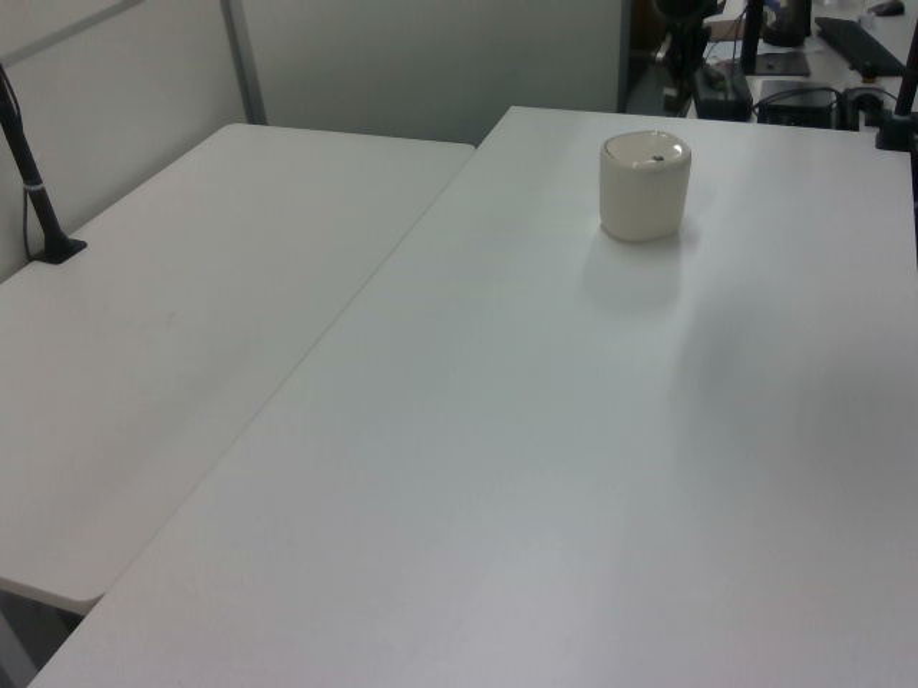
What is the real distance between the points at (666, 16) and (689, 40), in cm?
4.4
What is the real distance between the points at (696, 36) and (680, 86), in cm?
6.1
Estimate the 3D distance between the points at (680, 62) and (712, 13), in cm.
6.8
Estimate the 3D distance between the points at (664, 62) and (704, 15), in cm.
6.8
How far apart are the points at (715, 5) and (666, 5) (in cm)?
5.8
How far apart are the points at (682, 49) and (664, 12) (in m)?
0.05
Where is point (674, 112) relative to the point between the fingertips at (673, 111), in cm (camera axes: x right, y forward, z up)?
0.0, -0.8, -0.4
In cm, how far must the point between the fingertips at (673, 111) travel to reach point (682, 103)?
1.5
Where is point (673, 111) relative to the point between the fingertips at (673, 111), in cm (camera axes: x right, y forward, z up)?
-0.4, -1.5, -0.4
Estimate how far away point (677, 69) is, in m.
1.09
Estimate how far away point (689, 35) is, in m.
1.06
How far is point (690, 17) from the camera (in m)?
1.02
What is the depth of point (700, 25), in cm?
108.4
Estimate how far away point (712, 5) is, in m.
1.02
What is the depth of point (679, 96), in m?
1.11
